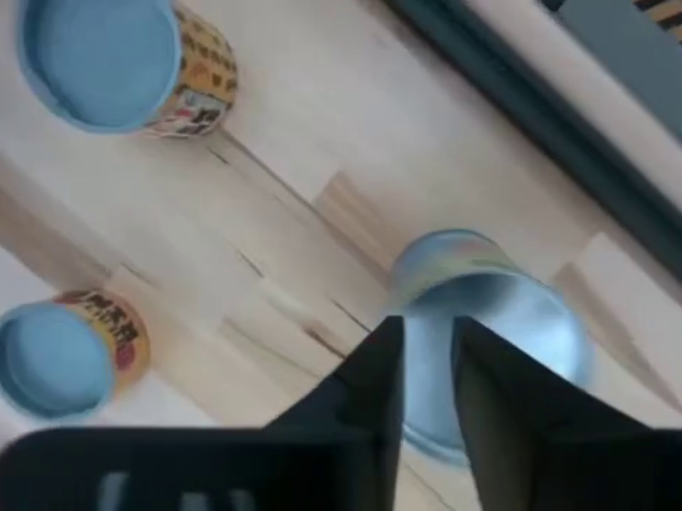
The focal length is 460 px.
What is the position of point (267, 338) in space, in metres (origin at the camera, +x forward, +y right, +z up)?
(0.255, -0.039, -0.045)

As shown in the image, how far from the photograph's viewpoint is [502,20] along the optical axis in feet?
0.645

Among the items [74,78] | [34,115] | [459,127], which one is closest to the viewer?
[74,78]

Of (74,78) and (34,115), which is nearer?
(74,78)

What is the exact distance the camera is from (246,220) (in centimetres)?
24.5

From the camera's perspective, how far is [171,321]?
262 mm

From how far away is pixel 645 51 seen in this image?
19.7cm

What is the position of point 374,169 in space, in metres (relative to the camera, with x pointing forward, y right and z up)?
(0.230, 0.017, 0.042)

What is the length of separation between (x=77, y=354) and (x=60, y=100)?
0.406 feet

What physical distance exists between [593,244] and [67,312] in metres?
0.257

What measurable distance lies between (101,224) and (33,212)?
1.51 inches

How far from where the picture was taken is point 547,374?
7.2cm

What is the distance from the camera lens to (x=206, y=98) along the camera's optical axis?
20.9 centimetres

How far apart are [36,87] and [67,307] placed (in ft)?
0.333

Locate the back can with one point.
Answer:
(495, 320)

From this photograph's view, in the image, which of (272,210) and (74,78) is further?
(272,210)

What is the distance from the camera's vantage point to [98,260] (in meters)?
0.262

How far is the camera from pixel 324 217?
0.238 m
